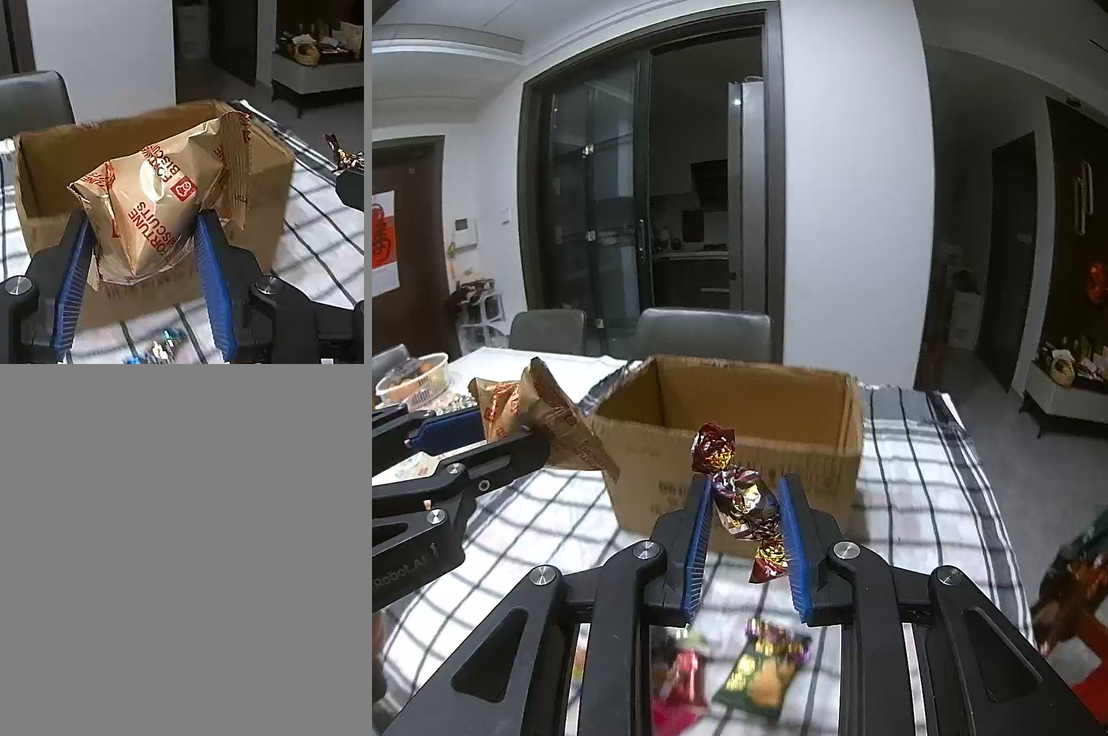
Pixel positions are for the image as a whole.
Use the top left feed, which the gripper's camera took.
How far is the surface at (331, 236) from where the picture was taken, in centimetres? 42 cm or so.
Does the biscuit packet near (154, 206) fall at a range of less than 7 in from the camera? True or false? True.
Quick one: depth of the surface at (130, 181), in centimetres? About 11 cm.
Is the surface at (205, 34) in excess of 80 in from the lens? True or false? True.
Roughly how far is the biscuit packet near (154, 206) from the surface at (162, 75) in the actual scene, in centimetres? It's about 148 cm.
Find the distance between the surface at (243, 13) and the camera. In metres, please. Roughly 2.78 m from the viewpoint.
